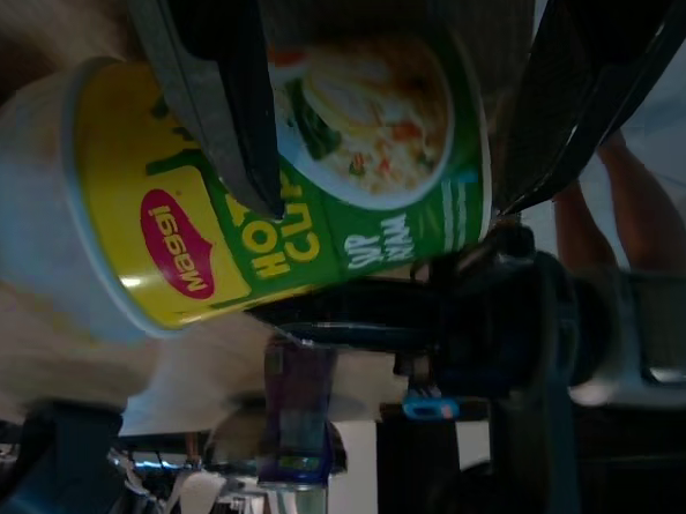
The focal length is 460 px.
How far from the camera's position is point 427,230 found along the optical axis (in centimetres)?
12.3

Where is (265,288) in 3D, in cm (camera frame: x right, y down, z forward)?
(-2.1, 0.9, 12.5)

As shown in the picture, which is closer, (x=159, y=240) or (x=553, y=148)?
(x=553, y=148)

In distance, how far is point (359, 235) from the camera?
0.12 m

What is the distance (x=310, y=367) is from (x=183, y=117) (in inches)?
11.86

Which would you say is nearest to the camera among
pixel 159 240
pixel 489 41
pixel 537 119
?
pixel 537 119

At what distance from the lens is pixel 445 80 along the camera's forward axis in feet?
0.37

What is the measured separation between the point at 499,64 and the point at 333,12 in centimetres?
5.4

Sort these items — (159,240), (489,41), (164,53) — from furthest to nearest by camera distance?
(489,41)
(159,240)
(164,53)

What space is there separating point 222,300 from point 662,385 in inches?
5.93

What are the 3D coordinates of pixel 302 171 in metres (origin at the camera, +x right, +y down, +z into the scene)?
(-0.010, -0.021, 0.114)

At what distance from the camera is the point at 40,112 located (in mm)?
101

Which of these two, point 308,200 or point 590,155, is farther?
point 308,200

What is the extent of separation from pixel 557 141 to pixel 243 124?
55 mm

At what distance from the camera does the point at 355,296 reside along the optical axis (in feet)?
0.51

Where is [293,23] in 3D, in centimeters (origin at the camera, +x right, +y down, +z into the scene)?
(-1.4, -6.6, 13.0)

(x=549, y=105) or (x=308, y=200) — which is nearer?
(x=549, y=105)

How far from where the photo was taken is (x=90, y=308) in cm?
12.0

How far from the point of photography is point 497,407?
0.16 metres

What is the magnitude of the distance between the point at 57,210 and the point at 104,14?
60mm

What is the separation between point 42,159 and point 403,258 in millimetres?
91

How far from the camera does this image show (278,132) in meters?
0.11

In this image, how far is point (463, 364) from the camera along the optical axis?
14.5 centimetres
